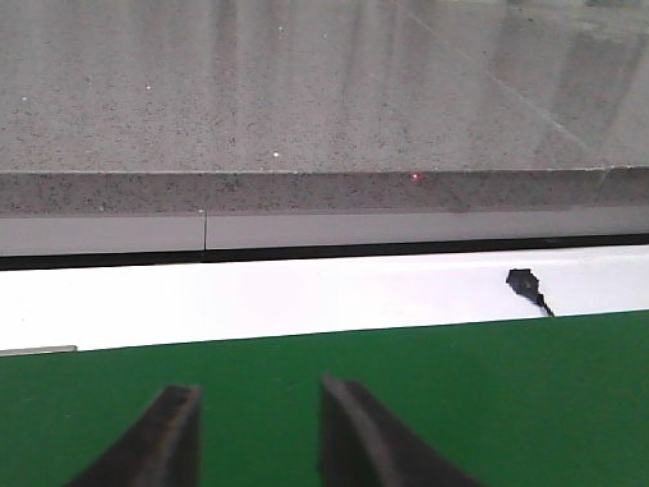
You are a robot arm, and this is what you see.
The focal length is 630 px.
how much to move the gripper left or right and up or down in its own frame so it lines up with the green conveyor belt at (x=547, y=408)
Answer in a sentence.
The gripper should go 7.0 in to the right and 5.3 in down.
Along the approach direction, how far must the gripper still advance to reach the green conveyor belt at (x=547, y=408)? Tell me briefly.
Around 9.1 in forward.
